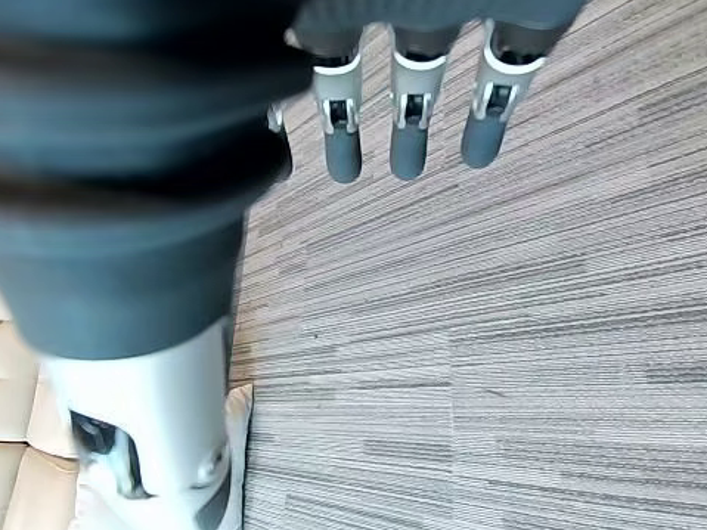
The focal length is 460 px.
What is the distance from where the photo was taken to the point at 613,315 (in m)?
0.69

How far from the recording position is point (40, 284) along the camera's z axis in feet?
0.20

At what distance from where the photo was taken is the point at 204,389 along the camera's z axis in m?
0.08

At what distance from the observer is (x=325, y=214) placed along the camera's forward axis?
3.939ft

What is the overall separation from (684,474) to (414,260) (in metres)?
0.53

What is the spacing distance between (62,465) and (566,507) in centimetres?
111.5

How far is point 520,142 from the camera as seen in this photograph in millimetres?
856

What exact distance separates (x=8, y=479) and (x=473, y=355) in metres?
1.53

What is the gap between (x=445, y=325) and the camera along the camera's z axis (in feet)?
2.88

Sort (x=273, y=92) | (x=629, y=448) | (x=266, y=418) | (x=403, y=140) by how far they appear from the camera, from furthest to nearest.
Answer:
(x=266, y=418) → (x=629, y=448) → (x=403, y=140) → (x=273, y=92)

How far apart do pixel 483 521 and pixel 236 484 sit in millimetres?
654

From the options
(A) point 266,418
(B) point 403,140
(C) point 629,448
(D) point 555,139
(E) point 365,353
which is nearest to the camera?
(B) point 403,140

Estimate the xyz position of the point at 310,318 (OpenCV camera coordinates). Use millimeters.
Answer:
(-106, 133, 1147)

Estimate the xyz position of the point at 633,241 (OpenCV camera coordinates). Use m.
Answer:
(0.393, -0.033, 0.694)

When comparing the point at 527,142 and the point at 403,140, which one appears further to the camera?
the point at 527,142

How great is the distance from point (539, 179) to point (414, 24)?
80.3 centimetres

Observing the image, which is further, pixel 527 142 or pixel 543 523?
pixel 527 142

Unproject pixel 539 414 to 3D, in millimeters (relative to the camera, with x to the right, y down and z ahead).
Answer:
(278, 225, 728)

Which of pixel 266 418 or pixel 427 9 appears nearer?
pixel 427 9

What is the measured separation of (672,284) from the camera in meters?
0.65

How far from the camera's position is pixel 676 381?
0.62 metres

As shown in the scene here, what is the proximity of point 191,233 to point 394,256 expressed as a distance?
949 mm

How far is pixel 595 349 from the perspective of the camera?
697mm
